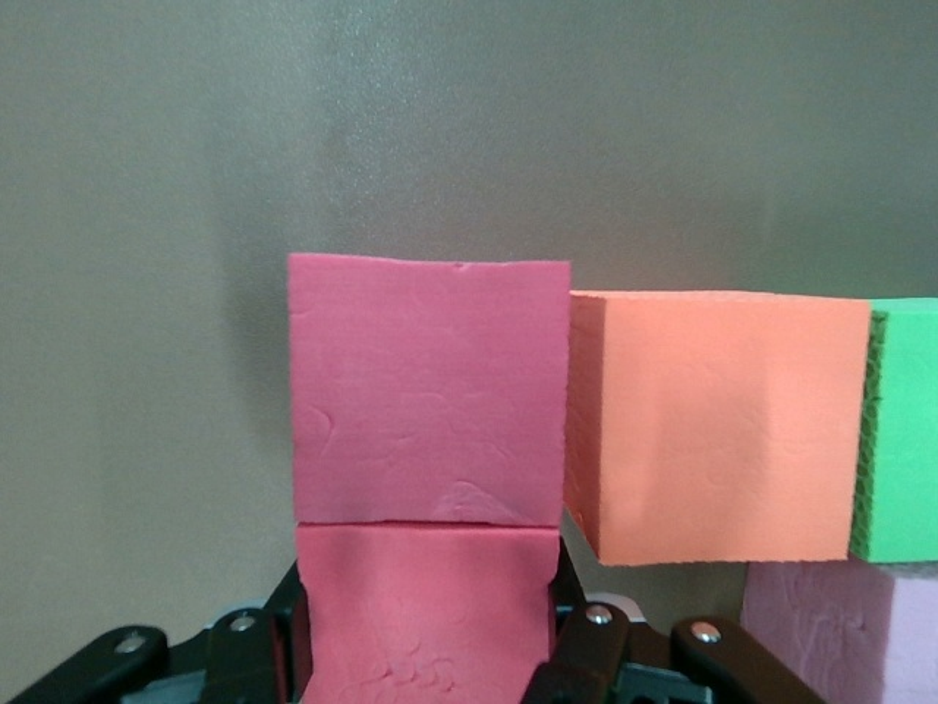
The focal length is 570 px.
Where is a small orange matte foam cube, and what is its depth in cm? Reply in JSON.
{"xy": [714, 402], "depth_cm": 11.6}
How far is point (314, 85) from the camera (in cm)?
16.5
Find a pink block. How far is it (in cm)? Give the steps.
Position in the image: (428, 365)
Endpoints: (292, 388), (564, 394)
Size in pixels = sqrt((564 - 292)^2 + (394 - 388)^2) = 272 px
Physical size ≈ 5.6 cm
Depth = focal length * physical size / size in pixels = 570 * 5.6 / 272 = 11.7 cm
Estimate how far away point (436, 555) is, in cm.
12.2
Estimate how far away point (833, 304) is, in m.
0.116
